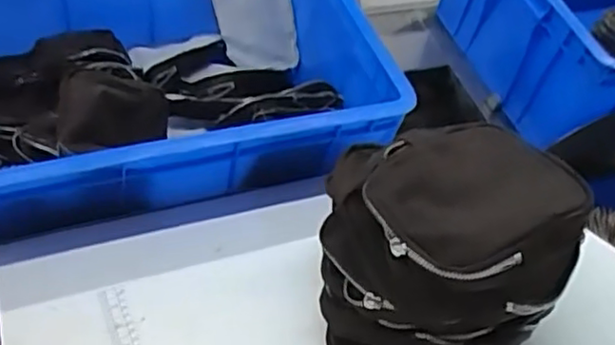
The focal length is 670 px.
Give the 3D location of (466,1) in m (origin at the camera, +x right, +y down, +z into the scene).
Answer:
(0.239, -0.258, 1.024)

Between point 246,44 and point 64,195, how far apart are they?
36.0 centimetres

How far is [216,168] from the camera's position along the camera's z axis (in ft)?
2.17

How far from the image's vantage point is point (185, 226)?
64.0 cm

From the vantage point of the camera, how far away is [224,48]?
85.5 centimetres

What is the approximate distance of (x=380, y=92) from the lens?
714 millimetres

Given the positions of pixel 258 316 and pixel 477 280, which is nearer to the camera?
pixel 477 280

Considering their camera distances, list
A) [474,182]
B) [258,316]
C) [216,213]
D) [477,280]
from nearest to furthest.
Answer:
[477,280] → [474,182] → [258,316] → [216,213]

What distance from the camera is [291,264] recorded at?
0.58 m

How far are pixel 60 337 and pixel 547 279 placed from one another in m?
0.36

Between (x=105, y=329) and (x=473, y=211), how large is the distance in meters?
0.30

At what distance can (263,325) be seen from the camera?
1.694 ft

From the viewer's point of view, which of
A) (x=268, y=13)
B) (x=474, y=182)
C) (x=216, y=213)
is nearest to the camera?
(x=474, y=182)

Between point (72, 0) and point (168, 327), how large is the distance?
490 millimetres

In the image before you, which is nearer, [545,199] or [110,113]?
[545,199]

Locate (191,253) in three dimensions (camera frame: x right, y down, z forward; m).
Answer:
(-0.106, 0.074, 0.602)

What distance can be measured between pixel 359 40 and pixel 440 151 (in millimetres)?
360

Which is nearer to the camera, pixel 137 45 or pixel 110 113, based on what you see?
pixel 110 113

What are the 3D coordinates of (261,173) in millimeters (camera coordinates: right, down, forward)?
(-48, 1, 693)

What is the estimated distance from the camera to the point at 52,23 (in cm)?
83.9

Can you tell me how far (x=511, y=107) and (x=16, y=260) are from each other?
684mm

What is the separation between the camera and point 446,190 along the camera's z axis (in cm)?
46.1

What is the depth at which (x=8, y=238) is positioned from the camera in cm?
62.1
